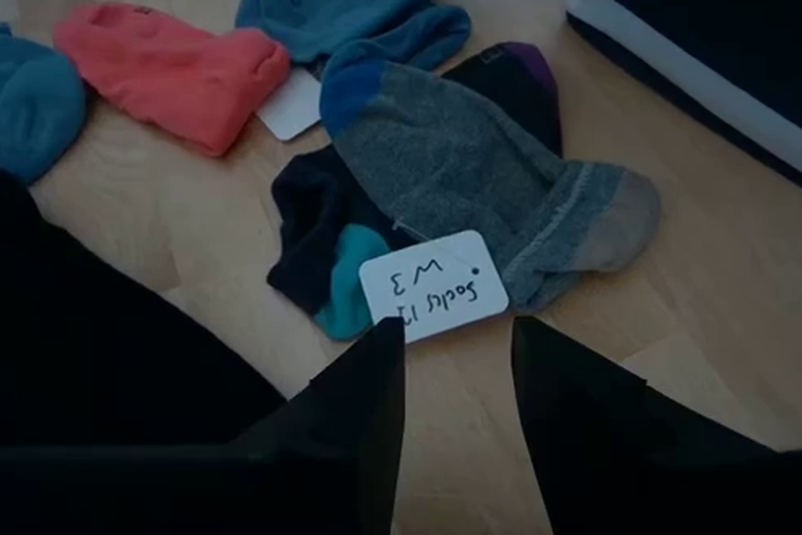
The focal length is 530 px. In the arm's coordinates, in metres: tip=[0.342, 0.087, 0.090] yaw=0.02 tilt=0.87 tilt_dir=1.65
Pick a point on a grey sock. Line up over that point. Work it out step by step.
Grey sock: pixel (478, 179)
Going straight down, the gripper lands at: (456, 423)
Offset right in the image ~ 0.013 m
Offset up in the image ~ 0.095 m
Image right, in the arm's axes = (cos(yaw), sin(yaw)) = (cos(0.02), sin(0.02)) = (1.000, 0.020)
Image up, in the arm's axes = (-sin(yaw), cos(yaw)) = (-0.020, 1.000)
Move = offset right * image right + offset up * image up = 0.013 * (1.000, 0.020) + 0.095 * (-0.020, 1.000) = (0.011, 0.095) m
Target = tip + move = (0.342, 0.087) + (0.011, 0.095) = (0.353, 0.182) m
Distance to move = sqrt(0.011**2 + 0.095**2) = 0.096 m
Lined up before moving (within 0.02 m)? 0.096 >= 0.02, so no
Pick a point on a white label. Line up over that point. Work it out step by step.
White label: pixel (433, 286)
Going straight down, the gripper lands at: (456, 423)
Offset right in the image ~ -0.007 m
Offset up in the image ~ 0.048 m
Image right, in the arm's axes = (cos(yaw), sin(yaw)) = (cos(0.02), sin(0.02)) = (1.000, 0.020)
Image up, in the arm's axes = (-sin(yaw), cos(yaw)) = (-0.020, 1.000)
Move = offset right * image right + offset up * image up = -0.007 * (1.000, 0.020) + 0.048 * (-0.020, 1.000) = (-0.008, 0.048) m
Target = tip + move = (0.342, 0.087) + (-0.008, 0.048) = (0.334, 0.135) m
Distance to move = sqrt((-0.008)**2 + 0.048**2) = 0.049 m
Lined up before moving (within 0.02 m)? 0.049 >= 0.02, so no
